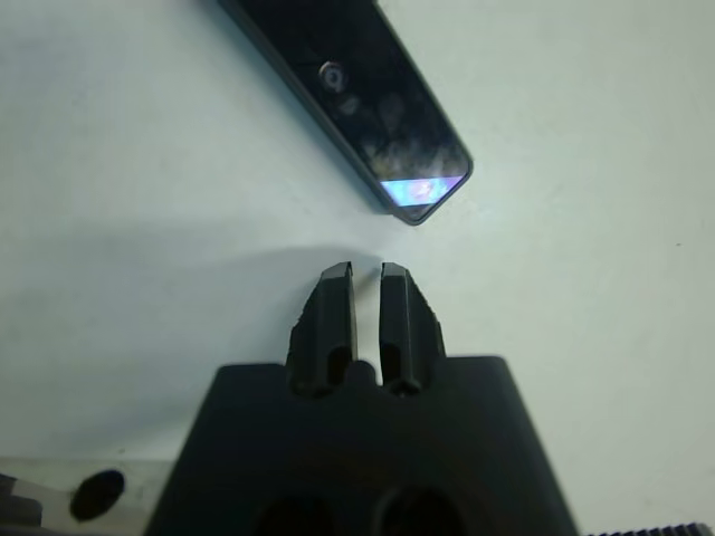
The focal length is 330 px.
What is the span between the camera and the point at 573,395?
17.2cm

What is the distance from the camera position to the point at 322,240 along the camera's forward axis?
0.362 ft

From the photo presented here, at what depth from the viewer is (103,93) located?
0.265ft

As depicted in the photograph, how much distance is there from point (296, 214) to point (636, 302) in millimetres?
165

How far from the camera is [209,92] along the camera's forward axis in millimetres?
87

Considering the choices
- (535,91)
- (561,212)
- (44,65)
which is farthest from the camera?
(561,212)

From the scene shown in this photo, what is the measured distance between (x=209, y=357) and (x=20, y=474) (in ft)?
0.254

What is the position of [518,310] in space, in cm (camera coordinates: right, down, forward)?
(6.5, 1.1, 14.4)

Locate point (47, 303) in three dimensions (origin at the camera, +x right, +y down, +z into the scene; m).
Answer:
(-0.093, 0.005, 0.094)

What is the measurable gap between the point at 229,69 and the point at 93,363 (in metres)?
0.097

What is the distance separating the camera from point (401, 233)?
0.384 ft

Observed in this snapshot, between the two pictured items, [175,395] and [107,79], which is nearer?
[107,79]

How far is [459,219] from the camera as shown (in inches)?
4.77

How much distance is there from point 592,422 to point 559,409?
3.2cm

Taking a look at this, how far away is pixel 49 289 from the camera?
0.092 m

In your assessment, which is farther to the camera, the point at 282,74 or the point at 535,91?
the point at 535,91

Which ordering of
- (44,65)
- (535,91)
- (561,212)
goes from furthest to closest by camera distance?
(561,212)
(535,91)
(44,65)

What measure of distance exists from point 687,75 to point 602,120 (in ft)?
0.149

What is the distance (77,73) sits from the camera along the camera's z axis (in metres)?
0.078

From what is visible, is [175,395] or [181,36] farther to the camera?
[175,395]

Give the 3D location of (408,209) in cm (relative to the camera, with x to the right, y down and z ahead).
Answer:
(1.2, -2.4, 10.4)

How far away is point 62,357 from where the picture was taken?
10.0 centimetres

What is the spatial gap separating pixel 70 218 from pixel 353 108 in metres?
0.082
